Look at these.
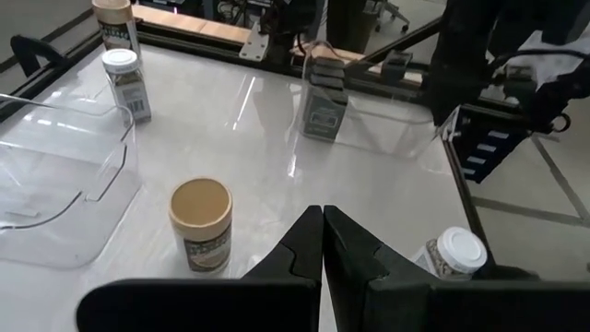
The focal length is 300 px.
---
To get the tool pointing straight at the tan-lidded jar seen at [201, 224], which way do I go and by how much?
10.0 centimetres to the left and 8.9 centimetres down
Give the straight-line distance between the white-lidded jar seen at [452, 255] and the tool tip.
23.5 centimetres
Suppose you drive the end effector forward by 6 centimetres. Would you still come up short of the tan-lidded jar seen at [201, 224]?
yep
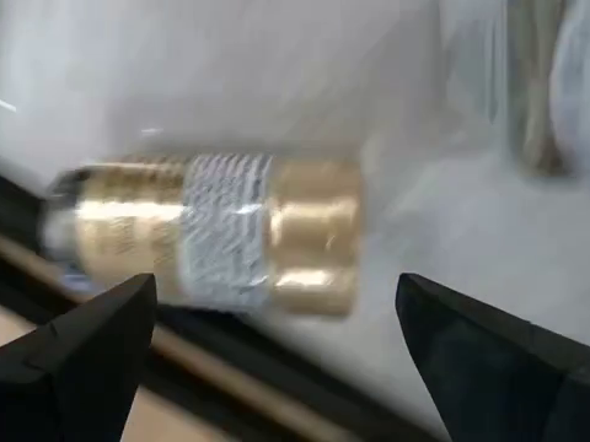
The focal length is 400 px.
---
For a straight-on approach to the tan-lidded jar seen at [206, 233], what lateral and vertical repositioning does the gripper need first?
2.3 centimetres to the left and 0.9 centimetres up
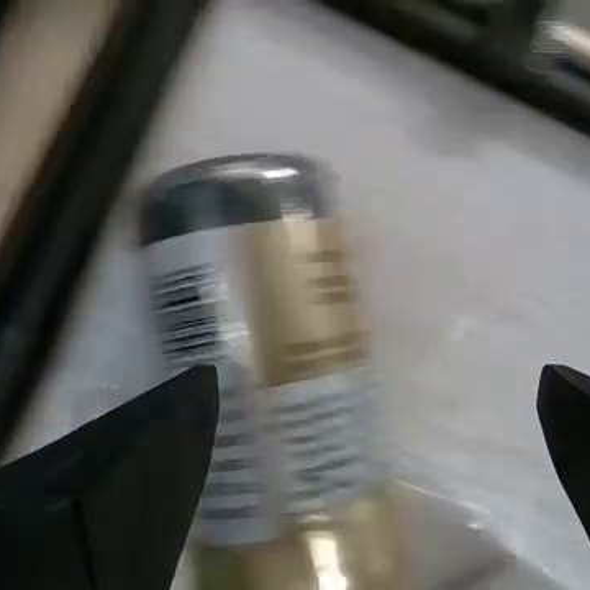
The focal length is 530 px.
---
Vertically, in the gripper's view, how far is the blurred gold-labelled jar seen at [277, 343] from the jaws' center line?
0.5 centimetres up
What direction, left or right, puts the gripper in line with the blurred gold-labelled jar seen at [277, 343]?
left
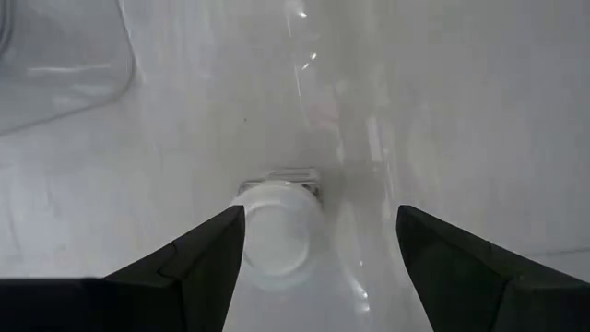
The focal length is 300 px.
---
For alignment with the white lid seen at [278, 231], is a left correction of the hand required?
yep
